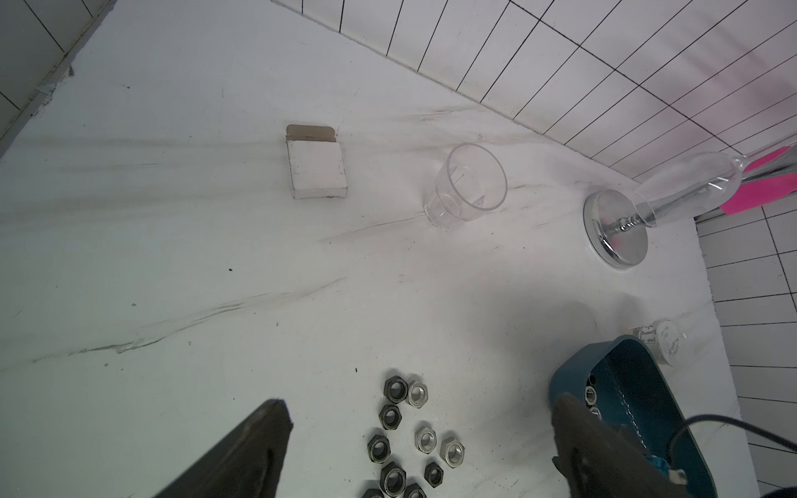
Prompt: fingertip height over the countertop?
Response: The tool tip's height over the countertop is 22.6 centimeters.

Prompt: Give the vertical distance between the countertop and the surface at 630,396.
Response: The surface at 630,396 is 1.7 centimeters above the countertop.

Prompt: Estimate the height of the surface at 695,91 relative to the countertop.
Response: The surface at 695,91 is 16.5 centimeters above the countertop.

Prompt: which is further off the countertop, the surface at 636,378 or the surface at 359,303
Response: The one that's higher is the surface at 636,378.

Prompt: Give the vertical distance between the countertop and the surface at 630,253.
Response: Relative to the countertop, the height of the surface at 630,253 is 1.9 centimeters.

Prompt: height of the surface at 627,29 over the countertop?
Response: Measured up from the countertop, the surface at 627,29 is at 17.3 centimeters.

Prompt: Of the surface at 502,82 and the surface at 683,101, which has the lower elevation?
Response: The one that's lower is the surface at 502,82.

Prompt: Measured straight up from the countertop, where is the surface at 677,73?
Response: Measured up from the countertop, the surface at 677,73 is at 16.9 centimeters.

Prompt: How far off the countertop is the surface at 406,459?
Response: The surface at 406,459 is 0.0 centimeters above the countertop.

